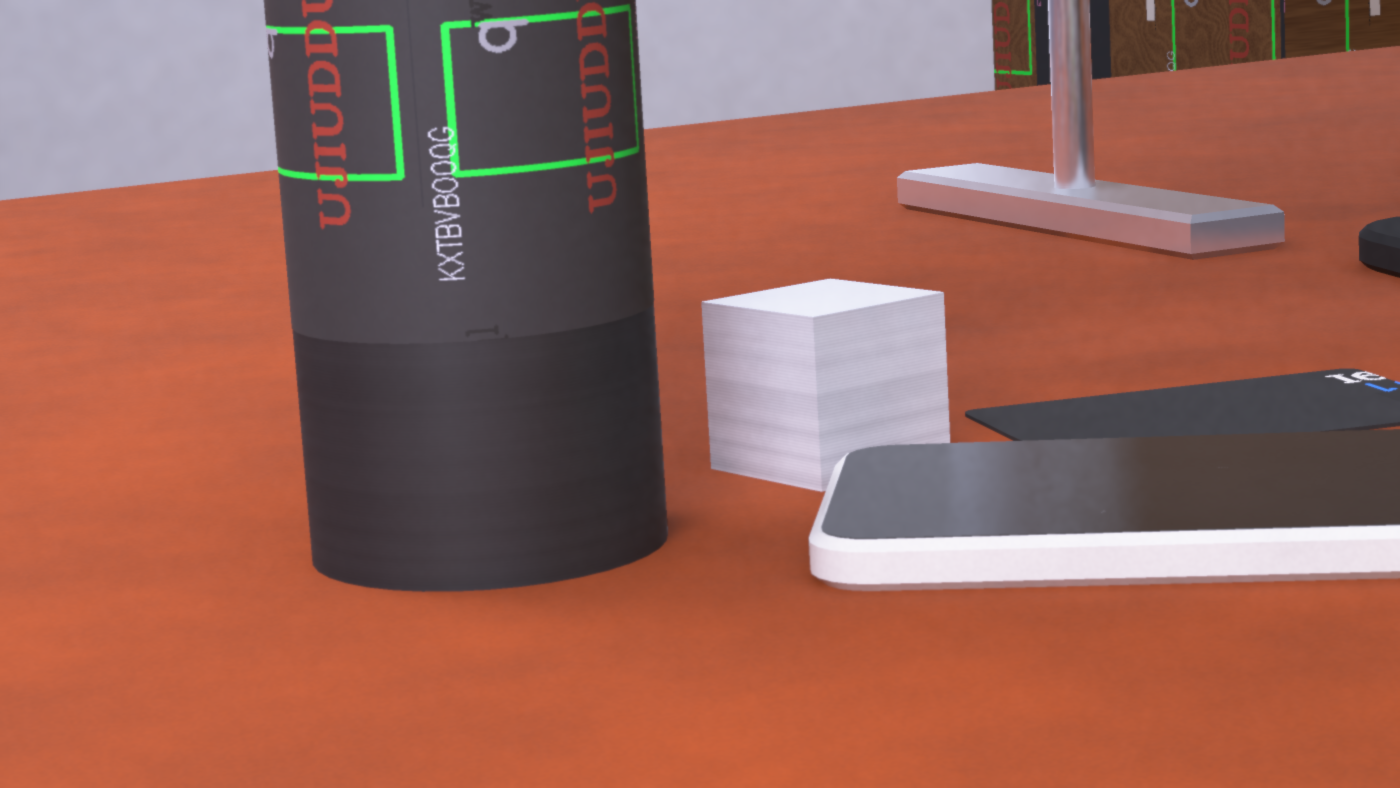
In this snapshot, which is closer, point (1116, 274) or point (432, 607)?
point (432, 607)

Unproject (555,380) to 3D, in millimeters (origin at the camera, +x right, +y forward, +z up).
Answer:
(-23, 449, 2)

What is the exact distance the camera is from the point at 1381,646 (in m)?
0.392

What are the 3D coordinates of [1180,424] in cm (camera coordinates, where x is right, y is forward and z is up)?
(9.1, 54.2, -0.6)

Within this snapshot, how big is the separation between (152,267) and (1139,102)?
495 mm

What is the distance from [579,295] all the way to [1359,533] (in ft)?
0.411

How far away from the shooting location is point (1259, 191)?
88.6cm

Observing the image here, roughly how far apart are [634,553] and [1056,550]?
73 millimetres

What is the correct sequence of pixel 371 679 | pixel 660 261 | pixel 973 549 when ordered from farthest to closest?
pixel 660 261
pixel 973 549
pixel 371 679

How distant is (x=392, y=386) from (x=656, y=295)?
0.302m

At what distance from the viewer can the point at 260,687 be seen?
0.404 meters

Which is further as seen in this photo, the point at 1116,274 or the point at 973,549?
the point at 1116,274

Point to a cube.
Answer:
(822, 376)

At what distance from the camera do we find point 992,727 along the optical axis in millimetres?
366

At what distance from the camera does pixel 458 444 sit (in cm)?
44.7

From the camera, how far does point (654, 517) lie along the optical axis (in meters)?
0.469

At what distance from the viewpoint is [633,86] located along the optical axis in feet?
1.505

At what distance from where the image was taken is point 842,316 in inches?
19.88
